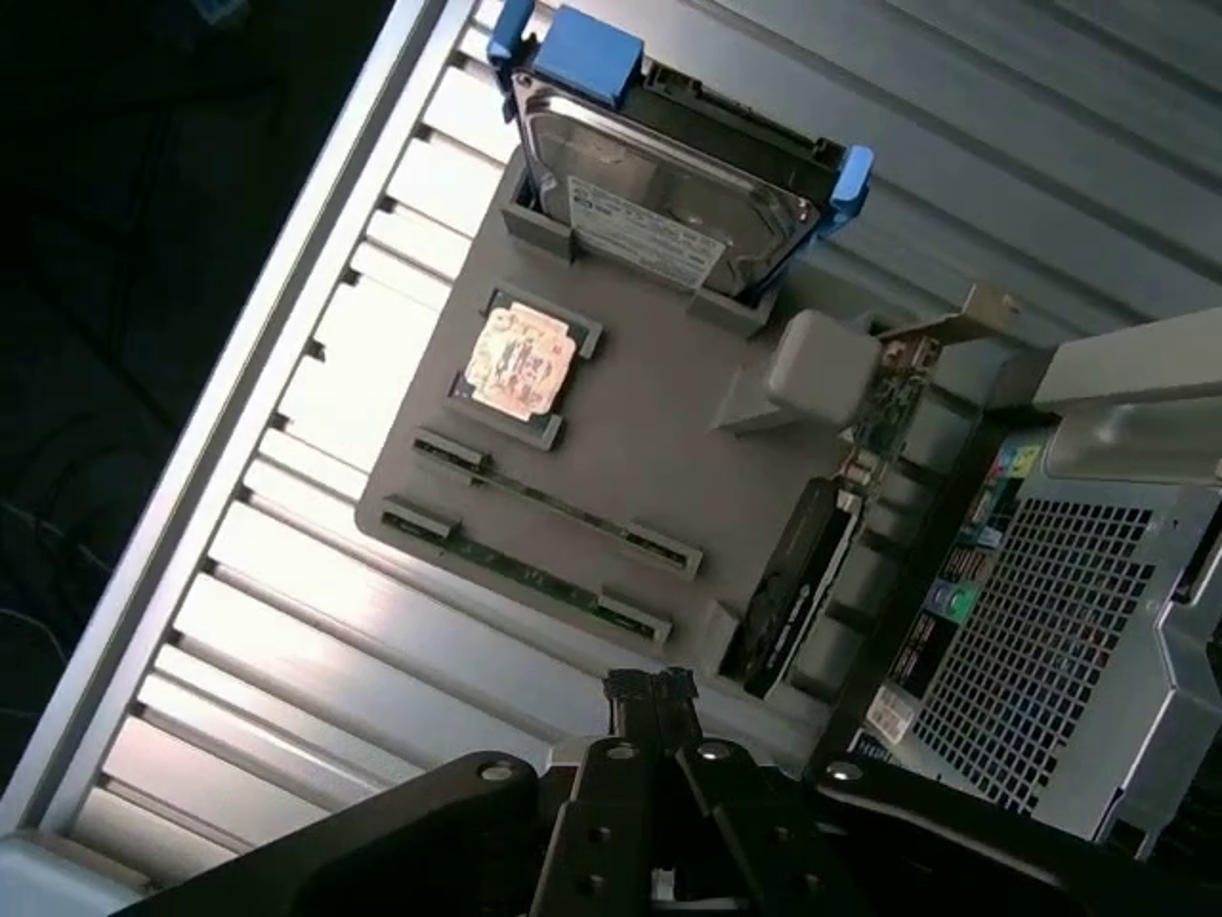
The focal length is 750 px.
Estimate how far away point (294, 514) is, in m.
0.37
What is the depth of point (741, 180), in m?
0.22
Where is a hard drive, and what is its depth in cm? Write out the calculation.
Location: (669, 176)
Edge pixels: (506, 93), (815, 240)
Apparent span = sqrt((815 - 506)^2 + (240 - 93)^2) = 342 px
Physical span ≈ 10.8 cm
Depth = focal length * physical span / apparent span = 750 * 10.8 / 342 = 23.7 cm
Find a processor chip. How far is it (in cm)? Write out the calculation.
Location: (516, 373)
Edge pixels: (499, 409), (541, 313)
Apparent span = sqrt((541 - 499)^2 + (409 - 313)^2) = 105 px
Physical span ≈ 4.9 cm
Depth = focal length * physical span / apparent span = 750 * 4.9 / 105 = 35.0 cm
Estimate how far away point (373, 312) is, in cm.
36.9
